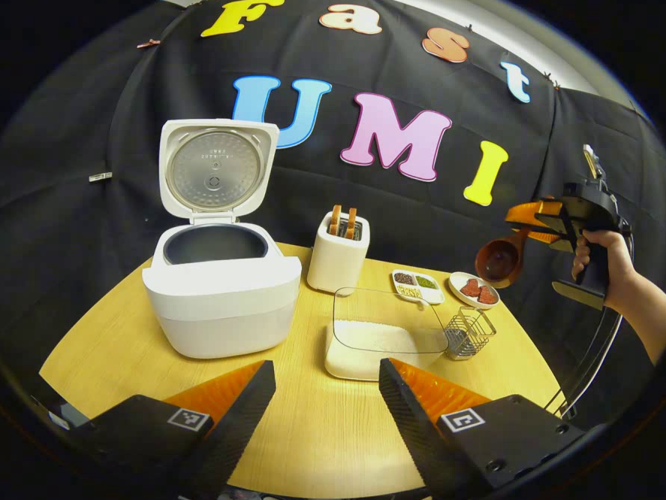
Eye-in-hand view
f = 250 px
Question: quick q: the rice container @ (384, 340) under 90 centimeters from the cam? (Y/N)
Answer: Y

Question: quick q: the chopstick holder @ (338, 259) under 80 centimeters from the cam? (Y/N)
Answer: Y

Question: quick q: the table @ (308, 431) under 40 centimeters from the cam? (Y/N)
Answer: Y

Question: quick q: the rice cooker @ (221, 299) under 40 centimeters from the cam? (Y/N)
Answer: Y

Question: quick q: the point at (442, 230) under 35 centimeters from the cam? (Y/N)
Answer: N

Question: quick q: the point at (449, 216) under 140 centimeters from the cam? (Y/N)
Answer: Y

